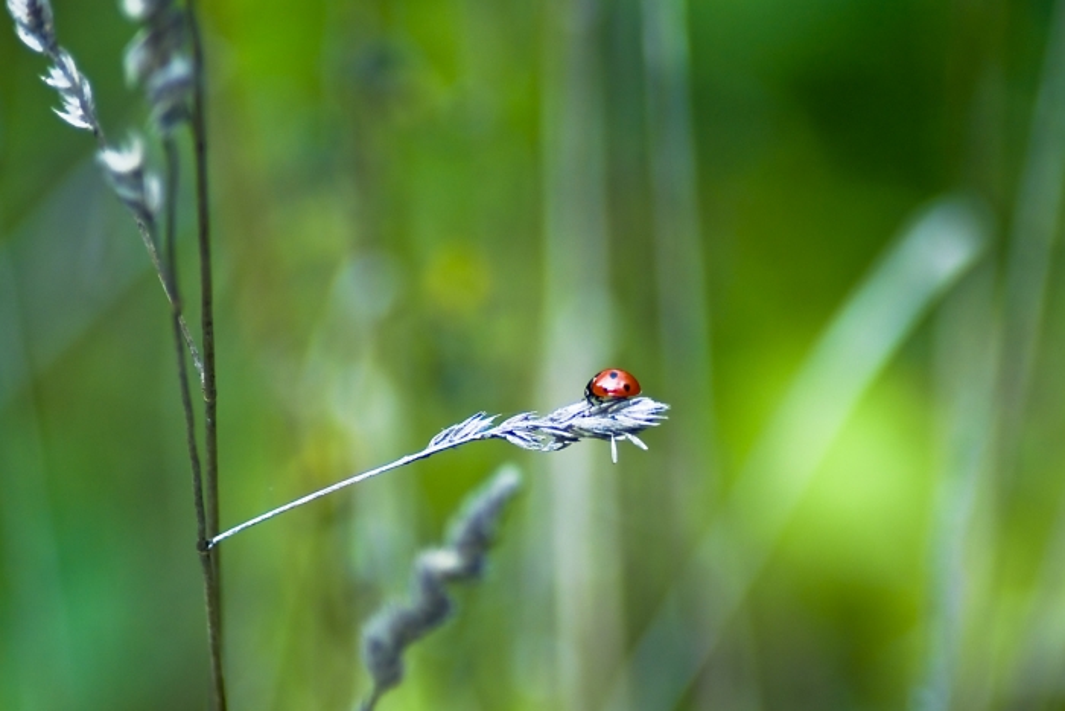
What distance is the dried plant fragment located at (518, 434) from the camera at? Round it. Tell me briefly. 17 cm, roughly.
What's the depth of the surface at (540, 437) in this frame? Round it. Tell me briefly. I'd say 17 cm.
